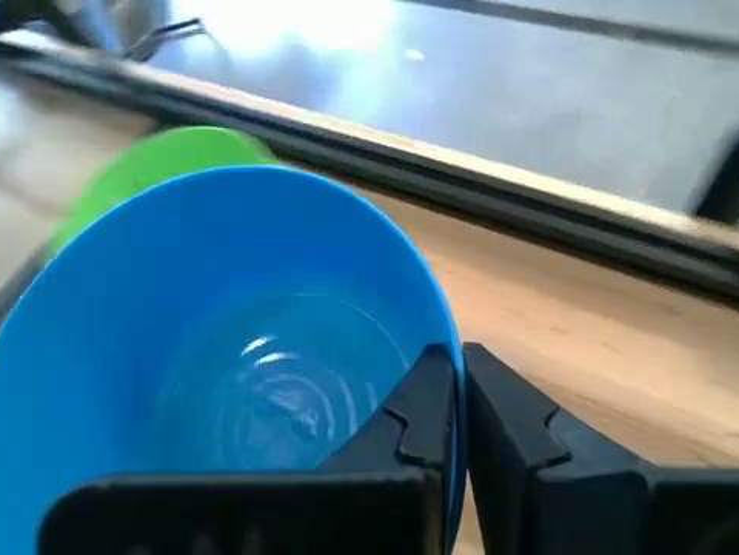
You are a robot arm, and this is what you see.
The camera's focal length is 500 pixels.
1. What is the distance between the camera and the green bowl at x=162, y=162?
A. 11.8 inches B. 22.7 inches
A.
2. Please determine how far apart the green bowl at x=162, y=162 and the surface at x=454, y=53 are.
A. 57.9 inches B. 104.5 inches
A.
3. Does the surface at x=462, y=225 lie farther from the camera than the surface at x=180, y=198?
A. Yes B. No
A.
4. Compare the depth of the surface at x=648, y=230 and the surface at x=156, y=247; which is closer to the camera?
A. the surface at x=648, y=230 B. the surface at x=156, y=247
B.
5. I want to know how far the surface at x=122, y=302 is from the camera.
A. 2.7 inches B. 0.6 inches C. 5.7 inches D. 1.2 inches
C.
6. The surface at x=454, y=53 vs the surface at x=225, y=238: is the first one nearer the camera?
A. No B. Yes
A.
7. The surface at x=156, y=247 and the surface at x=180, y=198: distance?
0.7 inches
